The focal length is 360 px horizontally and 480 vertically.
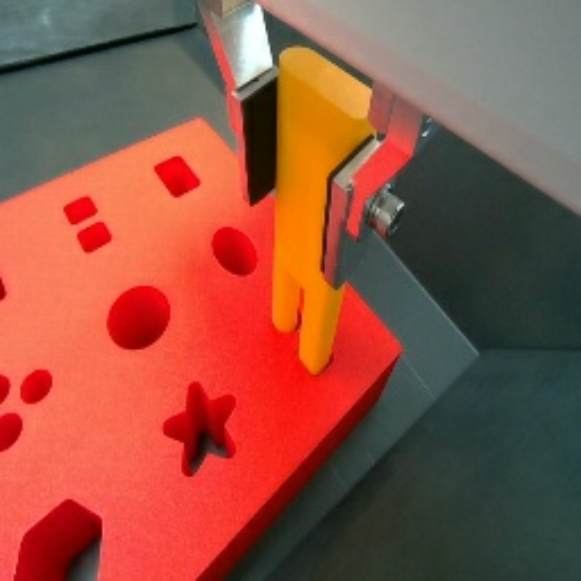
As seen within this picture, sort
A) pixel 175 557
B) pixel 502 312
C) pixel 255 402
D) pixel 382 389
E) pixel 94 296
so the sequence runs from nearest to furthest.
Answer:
1. pixel 175 557
2. pixel 255 402
3. pixel 94 296
4. pixel 382 389
5. pixel 502 312

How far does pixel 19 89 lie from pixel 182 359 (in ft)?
1.22

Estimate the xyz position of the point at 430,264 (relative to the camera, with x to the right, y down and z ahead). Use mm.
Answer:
(123, -16, 296)

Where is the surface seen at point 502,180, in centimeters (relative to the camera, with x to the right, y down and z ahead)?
(15.1, -5.7, 24.2)

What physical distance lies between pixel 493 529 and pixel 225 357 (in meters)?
0.14

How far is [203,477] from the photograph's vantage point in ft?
0.54

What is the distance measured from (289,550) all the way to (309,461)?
0.04 meters

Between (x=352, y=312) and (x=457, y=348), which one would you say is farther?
(x=457, y=348)

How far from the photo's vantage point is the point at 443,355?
273mm

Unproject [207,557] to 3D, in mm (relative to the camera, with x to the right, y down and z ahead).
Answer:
(-32, 85, 148)

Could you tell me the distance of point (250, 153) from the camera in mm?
139

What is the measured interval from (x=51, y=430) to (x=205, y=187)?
15.3 cm

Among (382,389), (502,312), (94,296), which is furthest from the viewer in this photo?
(502,312)

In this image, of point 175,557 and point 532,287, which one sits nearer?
point 175,557

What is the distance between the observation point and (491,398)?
8.75 inches

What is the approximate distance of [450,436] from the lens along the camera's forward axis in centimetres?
21.1

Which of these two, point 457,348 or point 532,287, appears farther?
point 457,348

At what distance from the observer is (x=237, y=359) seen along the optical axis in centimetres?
20.0

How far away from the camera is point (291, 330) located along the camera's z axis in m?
0.21

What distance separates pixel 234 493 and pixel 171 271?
110mm

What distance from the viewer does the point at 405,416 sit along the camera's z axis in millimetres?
245

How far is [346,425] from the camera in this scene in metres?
0.21

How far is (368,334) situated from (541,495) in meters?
0.10
